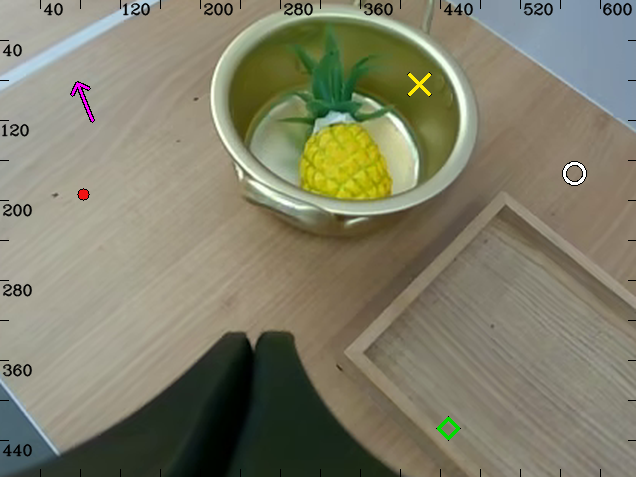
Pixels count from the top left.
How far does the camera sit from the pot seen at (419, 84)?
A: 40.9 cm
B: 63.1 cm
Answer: A
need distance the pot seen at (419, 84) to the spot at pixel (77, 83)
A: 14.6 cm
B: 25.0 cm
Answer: B
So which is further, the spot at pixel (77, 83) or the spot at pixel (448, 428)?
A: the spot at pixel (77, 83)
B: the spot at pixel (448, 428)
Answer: A
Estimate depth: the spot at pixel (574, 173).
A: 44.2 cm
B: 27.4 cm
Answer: A
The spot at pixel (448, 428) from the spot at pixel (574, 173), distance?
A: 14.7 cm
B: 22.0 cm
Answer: B
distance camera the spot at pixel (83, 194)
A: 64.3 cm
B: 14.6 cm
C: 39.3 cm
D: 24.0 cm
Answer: C
